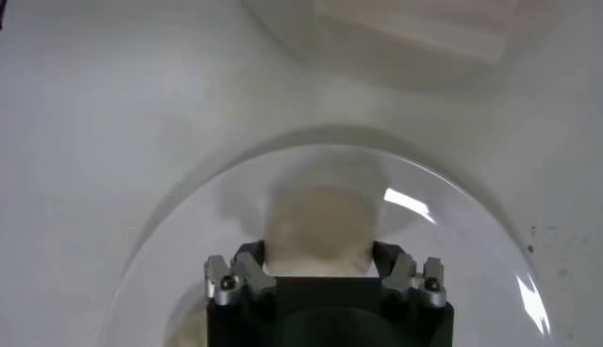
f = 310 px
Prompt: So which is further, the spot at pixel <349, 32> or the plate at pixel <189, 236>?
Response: The spot at pixel <349, 32> is the farther one.

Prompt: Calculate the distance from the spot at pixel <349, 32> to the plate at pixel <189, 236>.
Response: It comes to 209 millimetres.

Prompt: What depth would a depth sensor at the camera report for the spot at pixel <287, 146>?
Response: Approximately 249 millimetres.

